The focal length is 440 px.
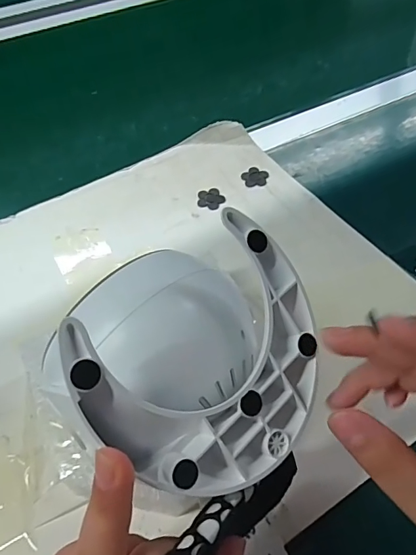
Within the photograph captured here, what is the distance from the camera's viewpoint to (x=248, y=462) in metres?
0.19

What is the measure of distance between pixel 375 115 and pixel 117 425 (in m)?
0.45

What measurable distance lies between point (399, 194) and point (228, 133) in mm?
183

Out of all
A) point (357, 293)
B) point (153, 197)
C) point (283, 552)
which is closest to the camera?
point (283, 552)

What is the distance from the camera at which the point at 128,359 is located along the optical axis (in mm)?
194

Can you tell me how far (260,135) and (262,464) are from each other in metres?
0.38

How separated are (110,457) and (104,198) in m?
0.31

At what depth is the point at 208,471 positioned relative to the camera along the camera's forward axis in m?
0.19

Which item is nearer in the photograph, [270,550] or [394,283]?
[270,550]

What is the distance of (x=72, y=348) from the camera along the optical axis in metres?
0.16

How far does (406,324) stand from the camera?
0.17 meters

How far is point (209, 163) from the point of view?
449mm

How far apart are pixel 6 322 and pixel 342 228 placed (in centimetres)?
29.0

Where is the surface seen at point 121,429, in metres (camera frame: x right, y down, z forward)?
(-0.035, 0.062, 0.179)

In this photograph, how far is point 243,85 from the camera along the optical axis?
555 millimetres

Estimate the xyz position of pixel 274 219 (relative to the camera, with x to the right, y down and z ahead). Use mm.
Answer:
(61, -53, 406)

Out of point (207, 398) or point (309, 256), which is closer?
point (207, 398)

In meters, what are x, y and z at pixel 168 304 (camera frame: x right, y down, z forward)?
(-0.019, 0.012, 0.207)

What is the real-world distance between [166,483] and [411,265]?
28.1 cm

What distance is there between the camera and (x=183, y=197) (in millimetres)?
424

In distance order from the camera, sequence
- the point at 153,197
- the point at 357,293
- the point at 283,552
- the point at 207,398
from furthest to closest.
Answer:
1. the point at 153,197
2. the point at 357,293
3. the point at 283,552
4. the point at 207,398

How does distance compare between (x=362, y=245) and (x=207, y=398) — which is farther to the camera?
(x=362, y=245)

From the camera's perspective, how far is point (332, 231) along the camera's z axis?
392mm
